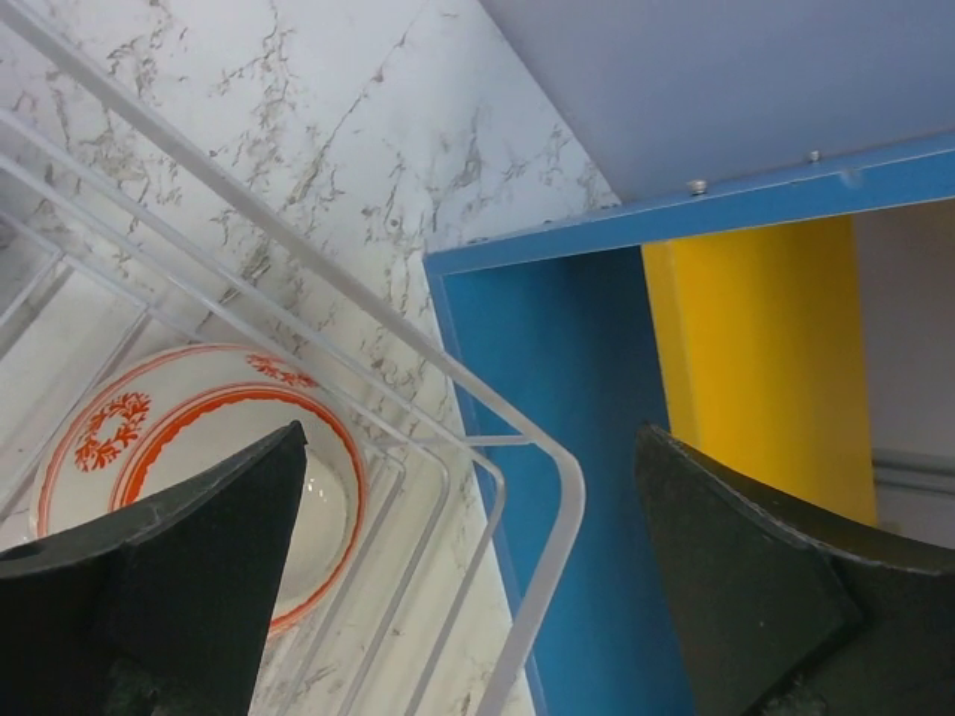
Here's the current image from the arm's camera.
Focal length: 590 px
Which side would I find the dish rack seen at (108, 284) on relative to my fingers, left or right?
Left, I think.

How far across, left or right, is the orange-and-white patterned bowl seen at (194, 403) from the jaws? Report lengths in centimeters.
Should be 8.4 cm to the left.

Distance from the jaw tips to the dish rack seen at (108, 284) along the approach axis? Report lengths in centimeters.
8.1 cm along the approach axis.

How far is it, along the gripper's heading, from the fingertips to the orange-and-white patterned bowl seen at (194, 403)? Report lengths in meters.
0.025 m more.

